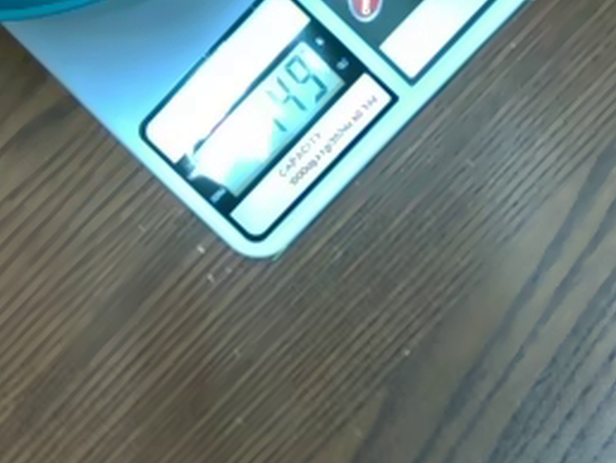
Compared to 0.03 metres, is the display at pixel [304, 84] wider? no
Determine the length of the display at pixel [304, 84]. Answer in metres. 0.053 metres
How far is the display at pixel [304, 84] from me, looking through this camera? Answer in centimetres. 25.4 centimetres
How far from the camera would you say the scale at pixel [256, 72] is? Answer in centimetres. 25.5 centimetres
